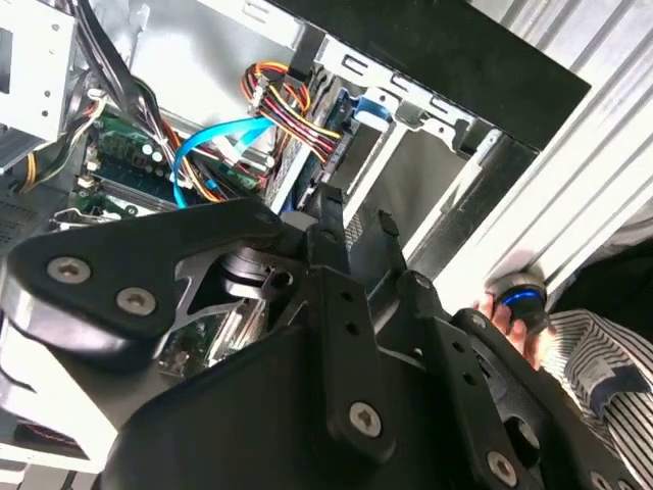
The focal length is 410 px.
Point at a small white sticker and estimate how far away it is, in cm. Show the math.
Position in the image: (597, 372)
Edges: (582, 384), (607, 364)
Size in pixels = √((607 - 582)² + (384 - 364)²) = 32 px
Real size ≈ 5.9 cm
Depth = focal length × real size / size in pixels = 410 × 5.9 / 32 = 75.6 cm
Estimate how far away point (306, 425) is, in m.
0.066
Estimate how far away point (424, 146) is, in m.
0.315
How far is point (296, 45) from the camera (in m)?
0.173
